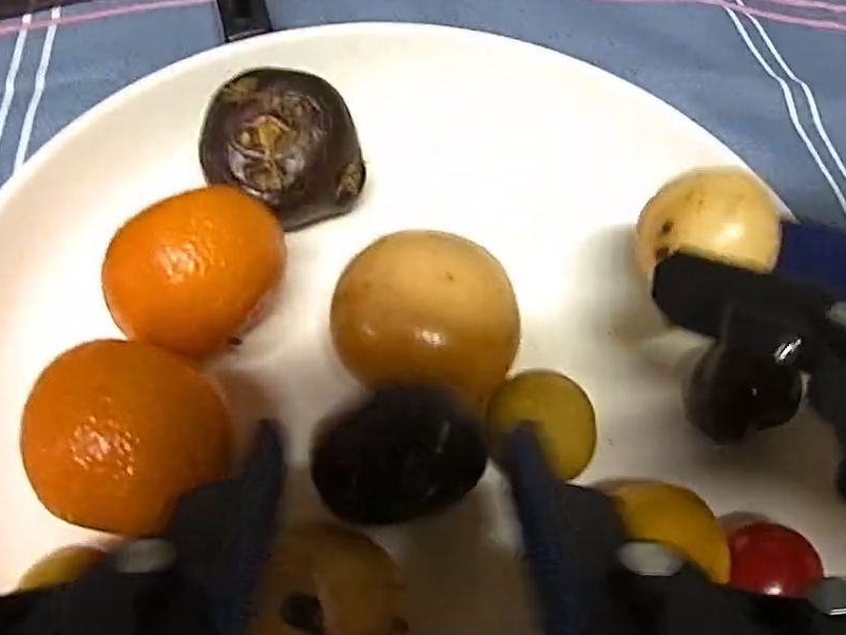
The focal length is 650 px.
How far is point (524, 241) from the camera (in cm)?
18.5
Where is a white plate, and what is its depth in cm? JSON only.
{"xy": [506, 143], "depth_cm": 19.4}
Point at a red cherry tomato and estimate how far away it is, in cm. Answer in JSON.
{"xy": [775, 558], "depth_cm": 12.0}
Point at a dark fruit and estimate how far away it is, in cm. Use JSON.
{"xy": [277, 134], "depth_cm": 16.8}
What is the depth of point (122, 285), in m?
0.130
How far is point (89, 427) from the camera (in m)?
0.107
